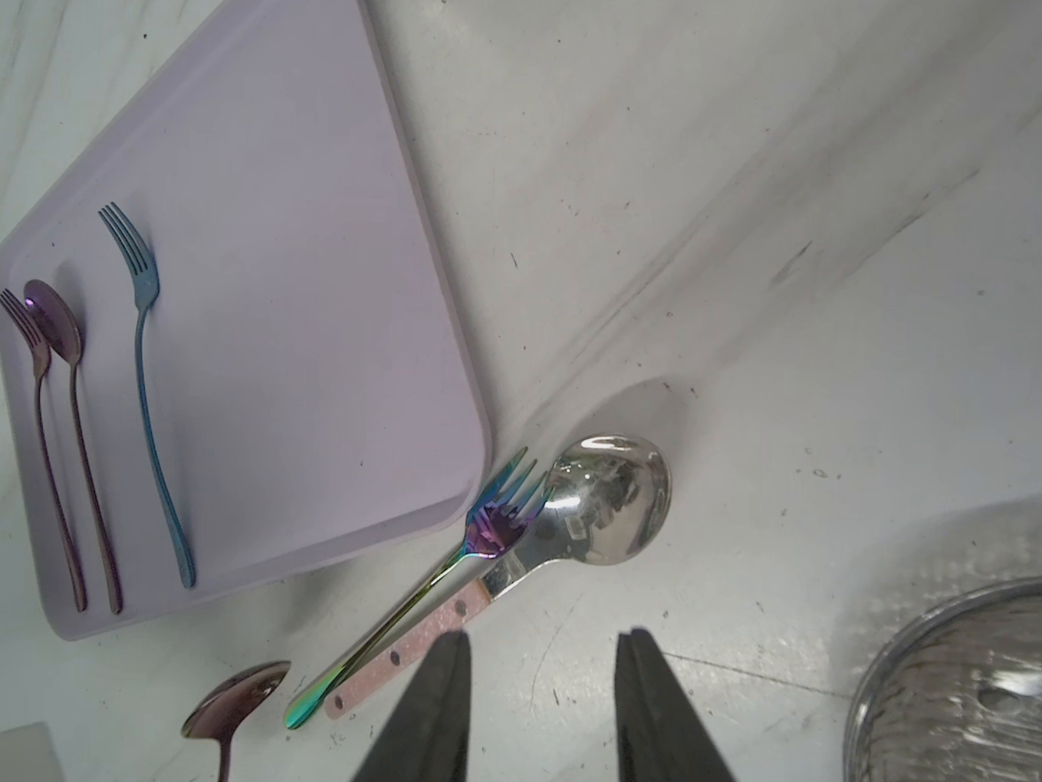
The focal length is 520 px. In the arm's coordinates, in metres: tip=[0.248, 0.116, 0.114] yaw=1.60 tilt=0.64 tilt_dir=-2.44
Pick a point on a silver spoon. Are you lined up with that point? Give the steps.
Silver spoon: at (606, 506)
Spot straight below the gripper: (659, 535)
Gap right in the image ~ -0.017 m
Gap up in the image ~ 0.008 m
Image right, in the arm's axes = (cos(yaw), sin(yaw)) = (cos(1.60), sin(1.60)) = (-0.029, 1.000)
Image up, in the arm's axes = (-sin(yaw), cos(yaw)) = (-1.000, -0.029)
Move = gap right * image right + gap up * image up = -0.017 * (-0.029, 1.000) + 0.008 * (-1.000, -0.029) = (-0.008, -0.017) m
New position = tip + move = (0.248, 0.116) + (-0.008, -0.017) = (0.240, 0.099) m
Length of the move = sqrt((-0.008)**2 + (-0.017)**2) = 0.019 m
Lined up (within 0.02 m)? 0.019 < 0.02, so yes
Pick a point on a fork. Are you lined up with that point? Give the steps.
Fork: at (136, 253)
Spot straight below the gripper: (659, 535)
Gap right in the image ~ -0.322 m
Gap up in the image ~ 0.118 m
Image right, in the arm's axes = (cos(yaw), sin(yaw)) = (cos(1.60), sin(1.60)) = (-0.029, 1.000)
Image up, in the arm's axes = (-sin(yaw), cos(yaw)) = (-1.000, -0.029)
Move = gap right * image right + gap up * image up = -0.322 * (-0.029, 1.000) + 0.118 * (-1.000, -0.029) = (-0.109, -0.325) m
New position = tip + move = (0.248, 0.116) + (-0.109, -0.325) = (0.139, -0.209) m
Length of the move = sqrt((-0.109)**2 + (-0.325)**2) = 0.343 m
Lined up (within 0.02 m)? 0.343 >= 0.02, so no
